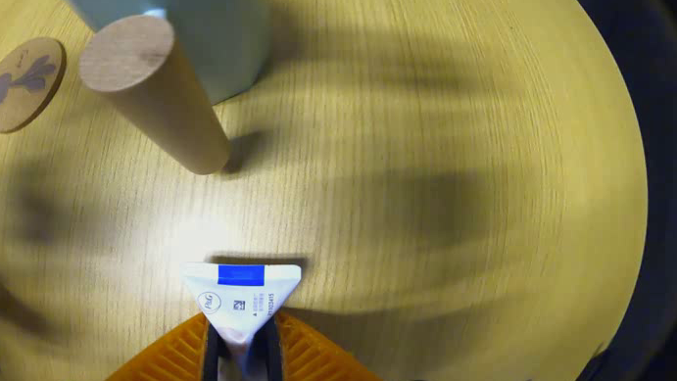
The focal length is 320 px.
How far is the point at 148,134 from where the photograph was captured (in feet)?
0.20

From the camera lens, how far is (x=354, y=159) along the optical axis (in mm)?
137

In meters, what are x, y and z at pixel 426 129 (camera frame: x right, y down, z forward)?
(0.044, -0.032, 0.145)

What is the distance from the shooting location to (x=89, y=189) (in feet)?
0.37

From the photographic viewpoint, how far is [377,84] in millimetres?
144

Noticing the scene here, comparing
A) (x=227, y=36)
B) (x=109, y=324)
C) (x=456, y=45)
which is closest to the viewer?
(x=227, y=36)

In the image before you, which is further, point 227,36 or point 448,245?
point 448,245

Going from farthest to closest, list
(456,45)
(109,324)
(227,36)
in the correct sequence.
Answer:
(456,45), (109,324), (227,36)

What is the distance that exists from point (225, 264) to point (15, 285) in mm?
133

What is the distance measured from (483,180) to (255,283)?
4.68 inches

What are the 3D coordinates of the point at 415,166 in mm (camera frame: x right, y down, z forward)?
(36, -12, 141)

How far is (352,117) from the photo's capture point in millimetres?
139

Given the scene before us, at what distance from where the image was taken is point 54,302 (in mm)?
100

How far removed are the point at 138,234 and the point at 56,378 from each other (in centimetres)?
12.4

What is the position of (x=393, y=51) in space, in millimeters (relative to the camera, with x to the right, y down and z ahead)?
(33, -80, 149)

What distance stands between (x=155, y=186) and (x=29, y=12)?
21.4 cm

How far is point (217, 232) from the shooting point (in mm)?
122

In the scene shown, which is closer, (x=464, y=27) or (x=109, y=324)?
(x=109, y=324)

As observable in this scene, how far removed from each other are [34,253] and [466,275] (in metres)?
0.22

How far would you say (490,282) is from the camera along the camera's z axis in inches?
5.58

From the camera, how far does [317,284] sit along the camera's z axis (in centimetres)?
12.7

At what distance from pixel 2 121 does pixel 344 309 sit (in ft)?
0.74

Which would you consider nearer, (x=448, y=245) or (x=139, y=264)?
(x=139, y=264)
